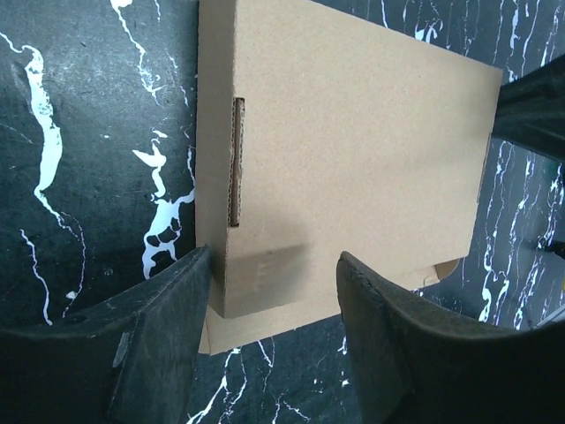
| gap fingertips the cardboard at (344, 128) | 6.7 cm |
